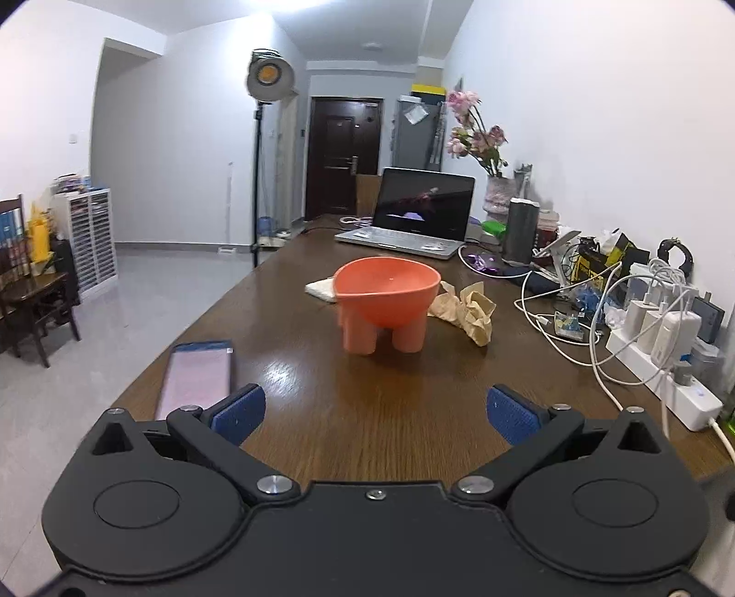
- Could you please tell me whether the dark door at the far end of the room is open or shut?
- It is shut.
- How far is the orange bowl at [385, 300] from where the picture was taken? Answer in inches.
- approximately 14.7 inches
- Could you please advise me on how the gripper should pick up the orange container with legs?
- Please grip its rim gently and keep it upright while lifting, in case there is something inside.
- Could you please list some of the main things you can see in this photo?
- I can see a table with an orange bowl, a laptop, a phone, crumpled beige paper, a vase of pink flowers and a white power strip with cables.
